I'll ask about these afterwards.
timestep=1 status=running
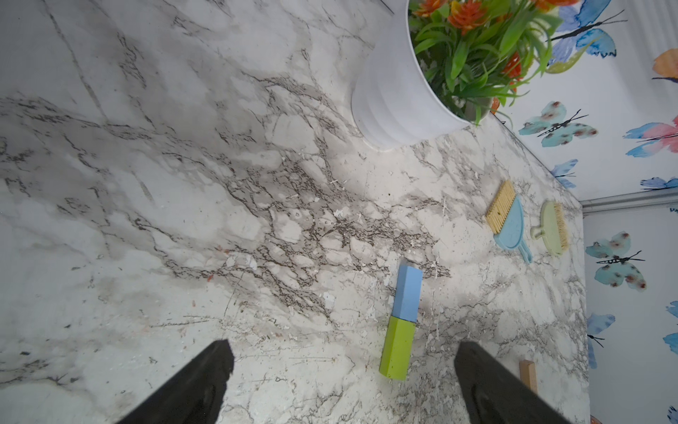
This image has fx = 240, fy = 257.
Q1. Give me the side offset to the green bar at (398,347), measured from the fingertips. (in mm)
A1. Right by 64 millimetres

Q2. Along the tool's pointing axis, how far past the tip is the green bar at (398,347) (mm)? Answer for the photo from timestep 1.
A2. 118 millimetres

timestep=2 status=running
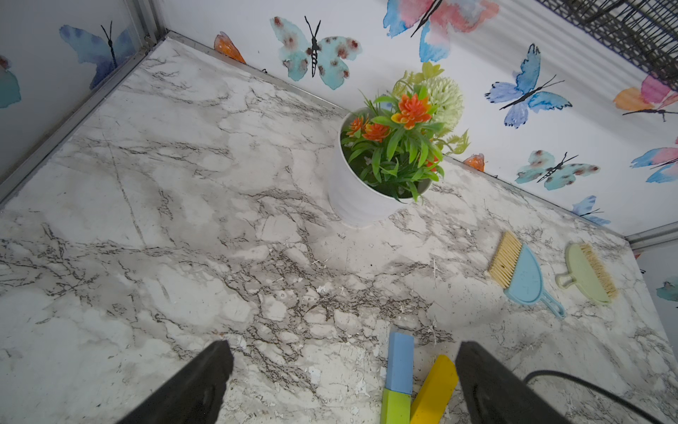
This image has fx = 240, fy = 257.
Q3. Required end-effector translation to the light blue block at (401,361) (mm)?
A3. Right by 73 millimetres, down by 194 millimetres and forward by 123 millimetres

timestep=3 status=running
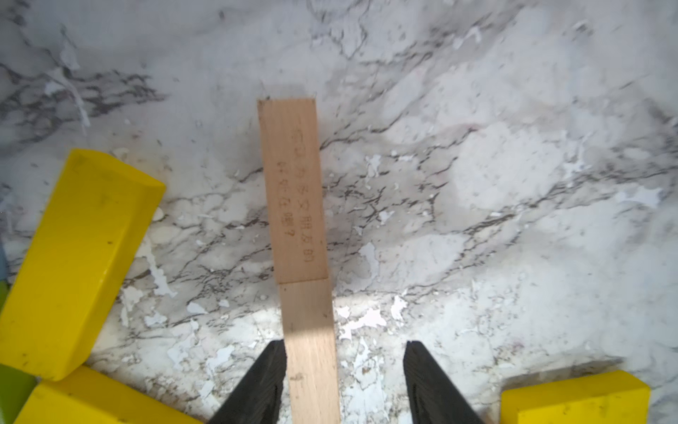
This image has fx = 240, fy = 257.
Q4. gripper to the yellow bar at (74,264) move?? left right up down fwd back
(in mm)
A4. Left by 111 millimetres, up by 27 millimetres and forward by 17 millimetres

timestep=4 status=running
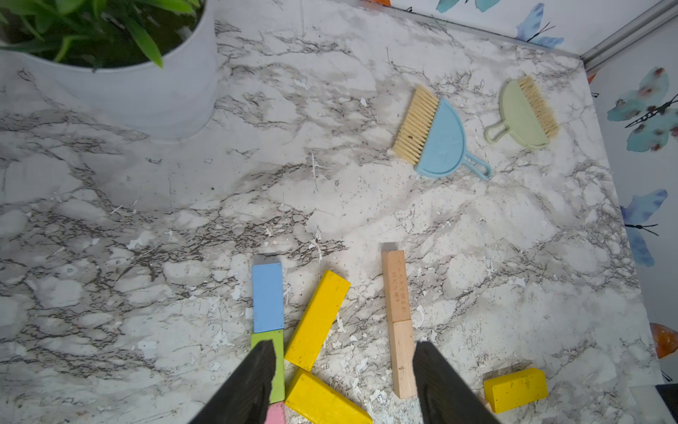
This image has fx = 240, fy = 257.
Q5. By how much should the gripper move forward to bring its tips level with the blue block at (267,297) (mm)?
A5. 113 millimetres

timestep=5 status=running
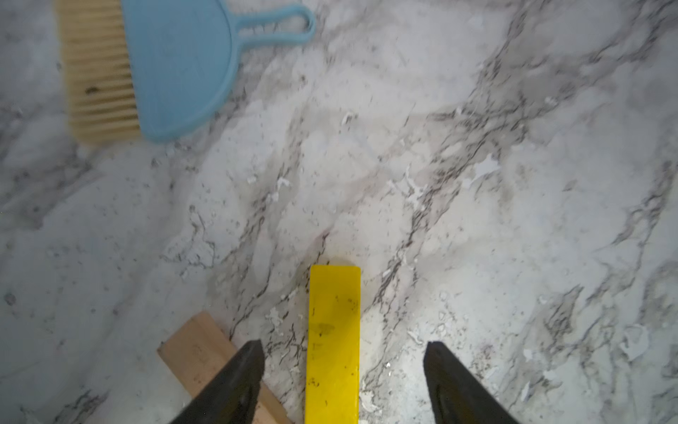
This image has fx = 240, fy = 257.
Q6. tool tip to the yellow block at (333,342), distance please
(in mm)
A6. 45 millimetres

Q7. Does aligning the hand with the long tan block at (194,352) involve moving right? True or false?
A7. False

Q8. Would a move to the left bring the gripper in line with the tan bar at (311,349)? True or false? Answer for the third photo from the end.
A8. True

